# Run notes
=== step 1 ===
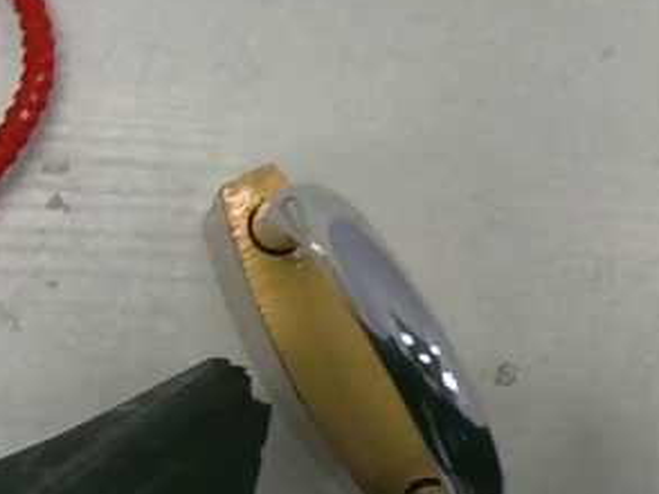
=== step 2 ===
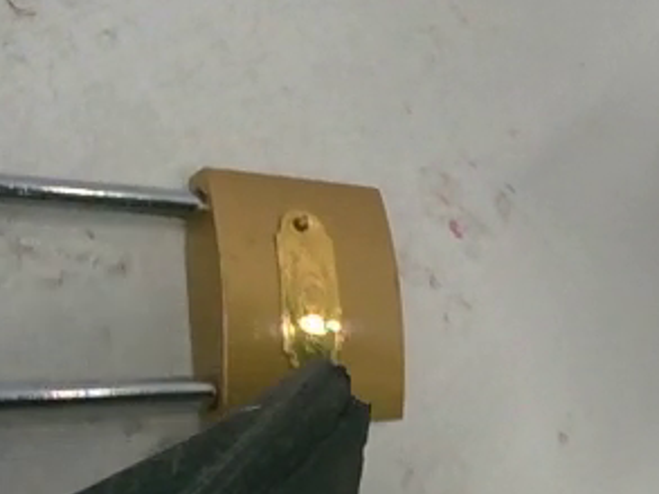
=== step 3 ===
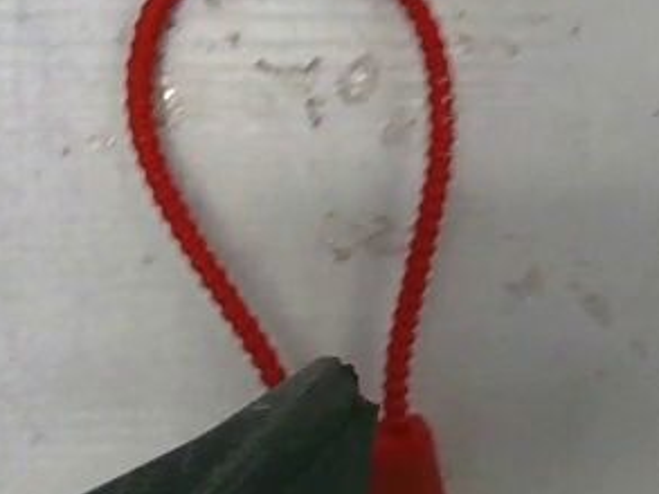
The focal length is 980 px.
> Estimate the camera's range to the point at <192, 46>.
20.6 cm
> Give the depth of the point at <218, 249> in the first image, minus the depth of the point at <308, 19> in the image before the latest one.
-6.1 cm
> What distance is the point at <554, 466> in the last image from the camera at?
21.1 cm
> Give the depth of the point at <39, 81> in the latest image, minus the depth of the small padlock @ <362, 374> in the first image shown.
5.5 cm
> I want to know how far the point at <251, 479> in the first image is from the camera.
14.8 cm
